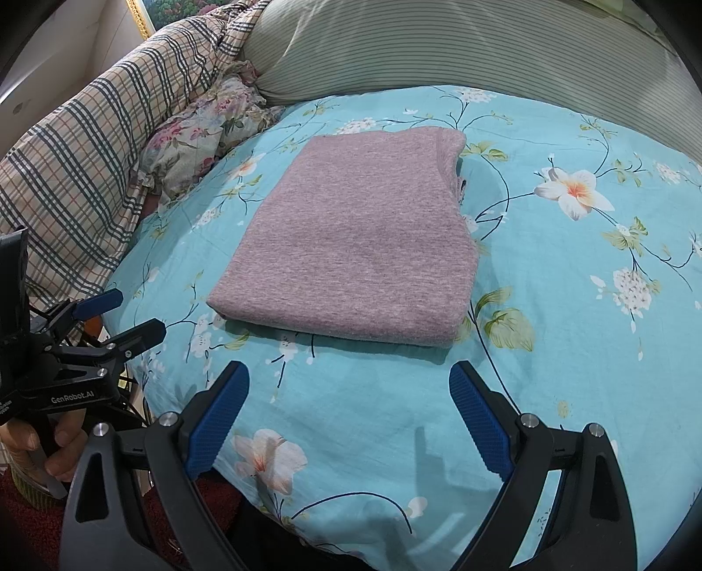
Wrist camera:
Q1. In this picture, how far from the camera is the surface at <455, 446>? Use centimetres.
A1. Somewhere near 14.8 cm.

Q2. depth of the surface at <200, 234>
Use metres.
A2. That's 0.390 m.

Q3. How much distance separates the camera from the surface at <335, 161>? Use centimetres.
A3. The surface at <335, 161> sits about 29.7 cm away.

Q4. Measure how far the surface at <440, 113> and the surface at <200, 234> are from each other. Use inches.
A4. It comes to 17.7 in.

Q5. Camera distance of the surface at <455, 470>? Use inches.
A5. Roughly 5.5 in from the viewpoint.

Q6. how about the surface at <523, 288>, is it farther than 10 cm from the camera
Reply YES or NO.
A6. YES.

